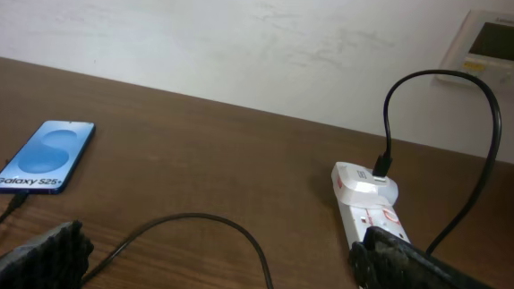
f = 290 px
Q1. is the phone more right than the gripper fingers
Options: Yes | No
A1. No

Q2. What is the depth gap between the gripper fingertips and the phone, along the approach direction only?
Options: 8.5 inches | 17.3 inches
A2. 8.5 inches

